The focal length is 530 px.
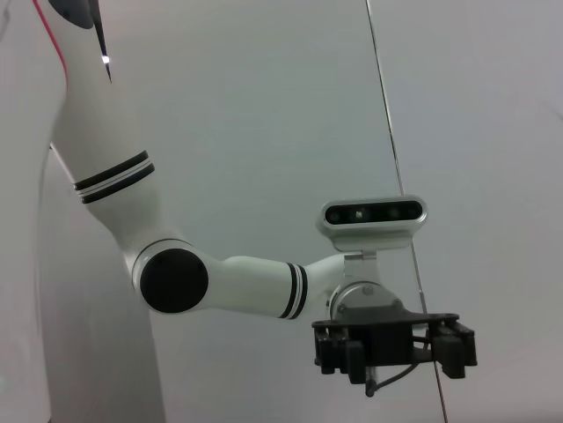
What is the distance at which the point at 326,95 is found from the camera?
2.463ft

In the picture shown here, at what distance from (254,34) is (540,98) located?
405 millimetres

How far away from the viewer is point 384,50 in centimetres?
75.0

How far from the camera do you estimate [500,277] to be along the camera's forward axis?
72.9 centimetres

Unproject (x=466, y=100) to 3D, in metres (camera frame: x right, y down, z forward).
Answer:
(0.247, -0.154, 0.740)

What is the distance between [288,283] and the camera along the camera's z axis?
1.639ft

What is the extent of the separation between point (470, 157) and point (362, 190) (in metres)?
0.153

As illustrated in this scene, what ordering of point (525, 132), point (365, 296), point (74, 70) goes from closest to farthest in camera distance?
point (74, 70)
point (365, 296)
point (525, 132)

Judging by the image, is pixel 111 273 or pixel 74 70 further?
pixel 111 273

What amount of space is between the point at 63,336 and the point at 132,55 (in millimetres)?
407

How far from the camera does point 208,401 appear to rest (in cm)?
74.2

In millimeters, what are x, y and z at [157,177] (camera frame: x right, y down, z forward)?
(-112, -30, 458)

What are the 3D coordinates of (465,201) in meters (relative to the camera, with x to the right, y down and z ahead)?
(0.244, -0.016, 0.734)

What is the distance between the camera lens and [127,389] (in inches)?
29.41

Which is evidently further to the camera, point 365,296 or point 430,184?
point 430,184

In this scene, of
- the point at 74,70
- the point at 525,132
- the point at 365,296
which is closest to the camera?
the point at 74,70

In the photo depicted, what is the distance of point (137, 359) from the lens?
74.6cm

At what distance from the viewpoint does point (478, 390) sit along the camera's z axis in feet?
2.386

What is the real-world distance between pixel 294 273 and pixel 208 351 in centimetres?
29.6

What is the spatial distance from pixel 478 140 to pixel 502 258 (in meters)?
0.164

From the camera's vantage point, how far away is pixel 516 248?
728 mm

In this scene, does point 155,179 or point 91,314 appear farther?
point 91,314

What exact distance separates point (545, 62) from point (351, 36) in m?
0.268
